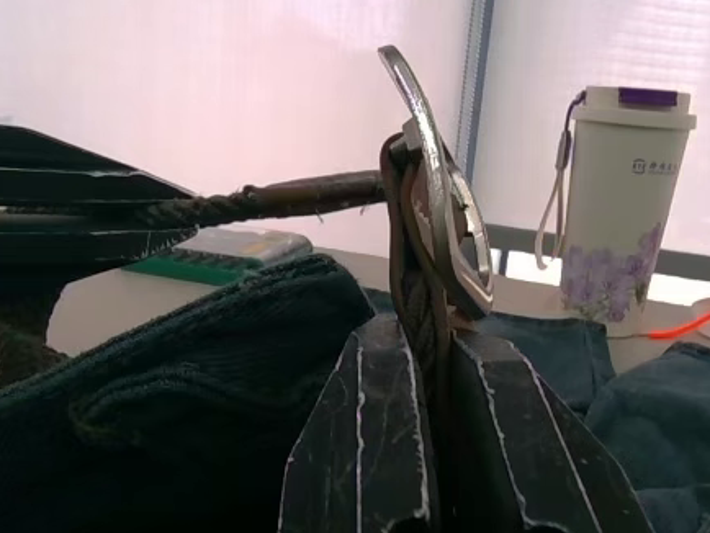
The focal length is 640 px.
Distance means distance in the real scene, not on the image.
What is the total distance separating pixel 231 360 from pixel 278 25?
0.86m

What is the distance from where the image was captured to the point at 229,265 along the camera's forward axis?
541 millimetres

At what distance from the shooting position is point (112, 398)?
0.09 meters

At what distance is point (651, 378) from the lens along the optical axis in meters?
0.35

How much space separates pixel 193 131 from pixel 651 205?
675mm

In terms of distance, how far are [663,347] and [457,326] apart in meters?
0.42

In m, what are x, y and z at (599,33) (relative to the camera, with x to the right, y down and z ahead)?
(0.295, -0.281, 0.760)

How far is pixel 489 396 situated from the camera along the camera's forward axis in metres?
0.07

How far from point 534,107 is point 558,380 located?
1.669 ft

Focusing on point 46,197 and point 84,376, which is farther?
point 46,197

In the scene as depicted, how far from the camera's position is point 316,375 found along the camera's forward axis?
103 millimetres

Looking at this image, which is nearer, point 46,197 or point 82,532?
point 82,532

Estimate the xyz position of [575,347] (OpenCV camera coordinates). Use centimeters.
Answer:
(14.8, 5.4, 42.7)

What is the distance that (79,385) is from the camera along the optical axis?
93 millimetres

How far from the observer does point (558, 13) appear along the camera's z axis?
2.545 ft

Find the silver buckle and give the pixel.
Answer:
(437, 188)

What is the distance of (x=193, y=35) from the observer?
0.93m

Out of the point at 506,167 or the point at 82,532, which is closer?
the point at 82,532
